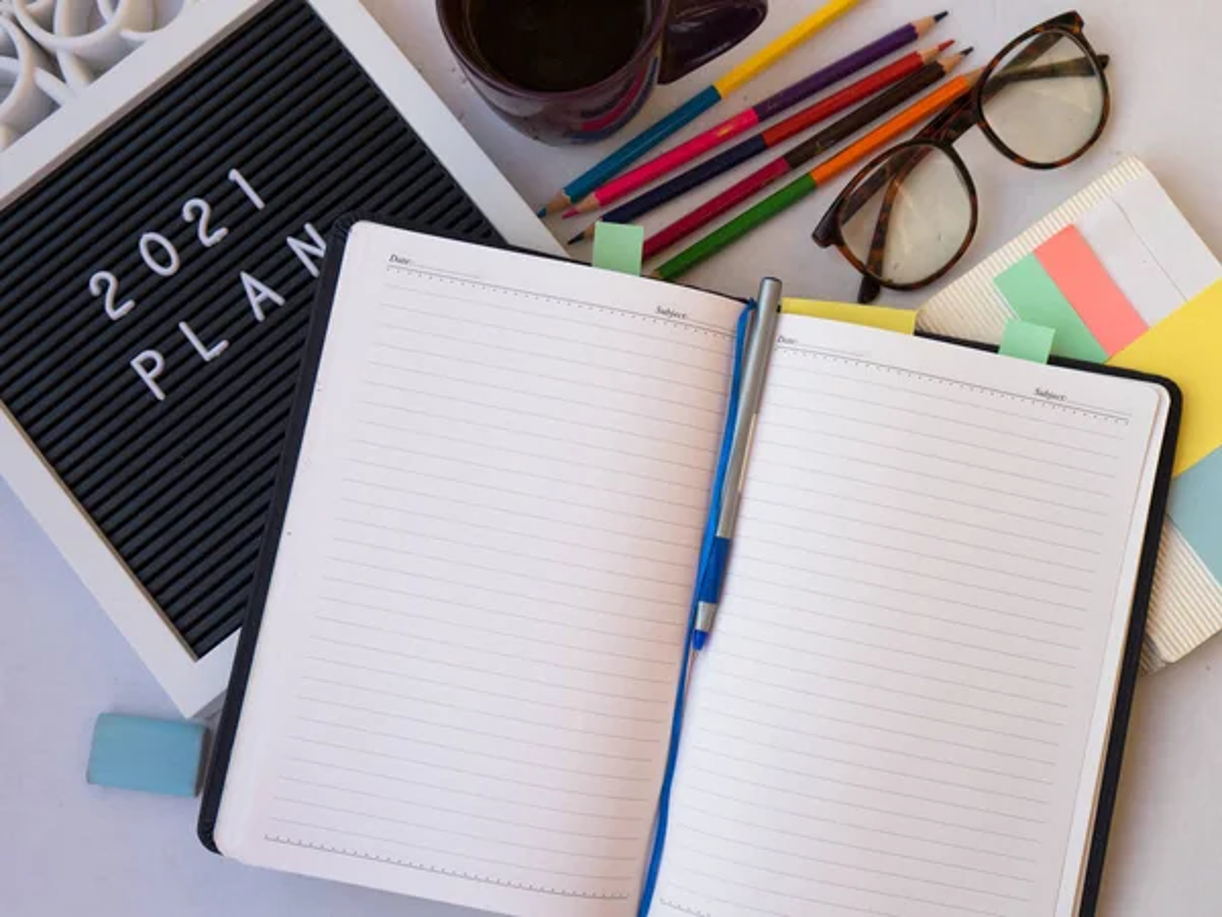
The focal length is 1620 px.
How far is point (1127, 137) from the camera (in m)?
0.656
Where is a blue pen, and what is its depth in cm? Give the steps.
Position in the image: (738, 457)
Edges: (697, 649), (774, 282)
Span in pixels = √((774 - 697)² + (649 - 282)²) = 375 px
Physical span ≈ 13.4 cm
Depth = focal length × physical span / span in pixels = 1620 × 13.4 / 375 = 57.9 cm
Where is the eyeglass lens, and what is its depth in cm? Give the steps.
Position in the image: (909, 217)
Edges: (870, 274), (948, 155)
Span in pixels = √((948 - 870)² + (274 - 155)²) = 142 px
Physical span ≈ 5.7 cm
Depth = focal length × physical span / span in pixels = 1620 × 5.7 / 142 = 65.0 cm
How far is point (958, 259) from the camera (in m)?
0.651
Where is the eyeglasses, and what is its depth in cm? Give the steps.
Position in the image: (933, 178)
Edges: (852, 263), (1092, 49)
Span in pixels = √((1092 - 852)² + (263 - 49)²) = 322 px
Physical span ≈ 13.0 cm
Depth = focal length × physical span / span in pixels = 1620 × 13.0 / 322 = 65.4 cm
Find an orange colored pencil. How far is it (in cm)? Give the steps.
Position in the image: (817, 176)
Edges: (658, 278), (980, 70)
Span in pixels = √((980 - 658)² + (278 - 70)²) = 383 px
Physical span ≈ 15.5 cm
Depth = focal length × physical span / span in pixels = 1620 × 15.5 / 383 = 65.6 cm
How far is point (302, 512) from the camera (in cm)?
58.5
